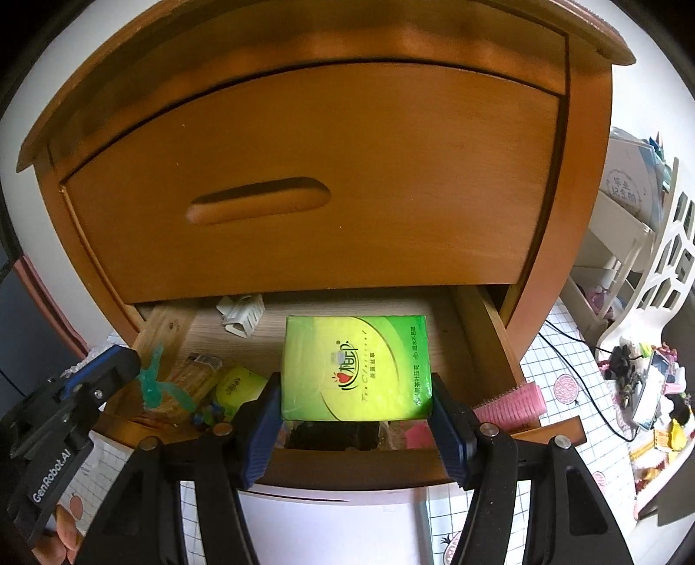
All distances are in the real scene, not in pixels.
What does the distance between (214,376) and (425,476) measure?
0.649ft

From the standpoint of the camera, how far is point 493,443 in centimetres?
6.5

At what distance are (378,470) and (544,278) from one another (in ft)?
0.611

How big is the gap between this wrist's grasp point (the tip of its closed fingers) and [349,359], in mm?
27

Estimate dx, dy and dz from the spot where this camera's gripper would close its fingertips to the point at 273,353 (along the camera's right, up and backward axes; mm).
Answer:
(-89, -17, -156)

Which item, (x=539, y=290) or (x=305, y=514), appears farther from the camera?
(x=305, y=514)

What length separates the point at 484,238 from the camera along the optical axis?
0.162m

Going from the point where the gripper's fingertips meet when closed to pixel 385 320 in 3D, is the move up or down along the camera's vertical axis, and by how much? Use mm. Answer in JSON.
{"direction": "up", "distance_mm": 30}

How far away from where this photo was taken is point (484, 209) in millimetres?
147

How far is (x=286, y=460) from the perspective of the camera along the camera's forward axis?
0.111 metres

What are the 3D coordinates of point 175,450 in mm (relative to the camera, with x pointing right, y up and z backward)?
(-57, -47, -63)

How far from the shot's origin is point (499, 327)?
0.679 feet

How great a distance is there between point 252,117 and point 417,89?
88 millimetres

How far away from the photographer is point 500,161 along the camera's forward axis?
0.403 ft

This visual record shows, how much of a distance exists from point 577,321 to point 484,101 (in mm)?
636

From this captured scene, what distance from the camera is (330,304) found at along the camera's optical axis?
333mm

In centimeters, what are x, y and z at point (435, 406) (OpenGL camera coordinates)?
(3.2, -3.9, -9.4)

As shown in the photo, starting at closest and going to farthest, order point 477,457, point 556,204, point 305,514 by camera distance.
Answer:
1. point 477,457
2. point 556,204
3. point 305,514

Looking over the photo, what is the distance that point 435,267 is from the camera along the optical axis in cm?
18.2

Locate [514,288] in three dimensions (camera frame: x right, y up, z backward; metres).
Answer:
(0.137, 0.014, -0.195)

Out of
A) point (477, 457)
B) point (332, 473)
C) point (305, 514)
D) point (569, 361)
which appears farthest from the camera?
point (569, 361)

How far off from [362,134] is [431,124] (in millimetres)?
38

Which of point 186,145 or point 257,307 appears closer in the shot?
point 186,145

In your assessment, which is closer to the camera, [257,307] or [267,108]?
[267,108]

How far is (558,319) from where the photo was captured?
499 millimetres

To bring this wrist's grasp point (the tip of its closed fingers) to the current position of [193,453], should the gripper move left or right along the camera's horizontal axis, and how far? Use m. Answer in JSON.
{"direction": "left", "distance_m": 0.047}

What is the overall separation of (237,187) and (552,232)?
0.213 meters
